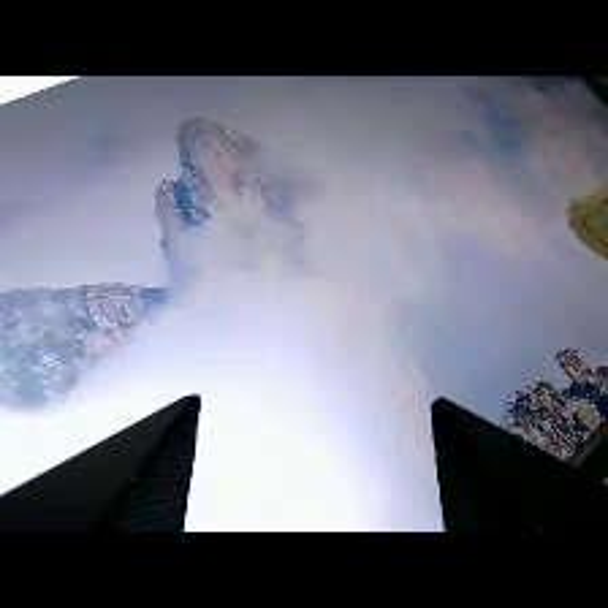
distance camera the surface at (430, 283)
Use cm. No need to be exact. Roughly 78cm.
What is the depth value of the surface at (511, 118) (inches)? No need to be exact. Roughly 38in.
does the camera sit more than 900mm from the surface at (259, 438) No.
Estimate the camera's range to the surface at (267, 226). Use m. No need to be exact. Roughly 0.73m.
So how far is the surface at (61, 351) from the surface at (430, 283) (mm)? Roughly 429mm.
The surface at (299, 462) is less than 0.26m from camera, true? No.
